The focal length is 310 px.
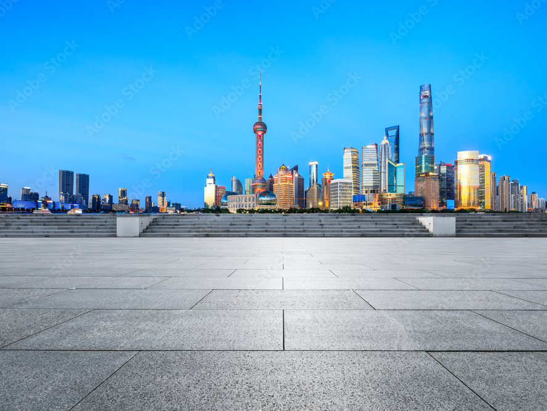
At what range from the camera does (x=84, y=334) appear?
12.1ft

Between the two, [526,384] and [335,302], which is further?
[335,302]

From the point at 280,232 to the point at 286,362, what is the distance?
66.6 feet

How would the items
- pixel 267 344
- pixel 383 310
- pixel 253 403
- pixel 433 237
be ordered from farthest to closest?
pixel 433 237 → pixel 383 310 → pixel 267 344 → pixel 253 403

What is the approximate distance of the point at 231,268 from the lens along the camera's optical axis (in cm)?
857

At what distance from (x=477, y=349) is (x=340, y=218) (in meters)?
22.4

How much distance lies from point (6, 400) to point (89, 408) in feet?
2.19

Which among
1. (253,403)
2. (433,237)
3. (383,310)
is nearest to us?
(253,403)

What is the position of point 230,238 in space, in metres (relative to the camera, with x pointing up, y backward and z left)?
(-2.30, -21.78, 2.96)

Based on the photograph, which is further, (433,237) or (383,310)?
(433,237)

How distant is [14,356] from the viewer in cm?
311

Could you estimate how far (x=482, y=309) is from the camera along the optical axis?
4.54 m

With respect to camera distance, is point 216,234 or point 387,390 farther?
point 216,234

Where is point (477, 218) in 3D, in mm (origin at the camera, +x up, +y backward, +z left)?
(-1089, -24851, -16641)

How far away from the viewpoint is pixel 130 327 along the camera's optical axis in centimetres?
391

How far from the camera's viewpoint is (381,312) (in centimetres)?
449

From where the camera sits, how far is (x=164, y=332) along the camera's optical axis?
3733 mm

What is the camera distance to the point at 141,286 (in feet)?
20.6

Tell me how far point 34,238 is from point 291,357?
24914mm

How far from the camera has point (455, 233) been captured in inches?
866

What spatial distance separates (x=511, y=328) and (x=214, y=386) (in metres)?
3.62

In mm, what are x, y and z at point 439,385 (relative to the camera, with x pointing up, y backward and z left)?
(-1458, -2475, -1348)

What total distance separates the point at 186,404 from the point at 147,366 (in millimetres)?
802
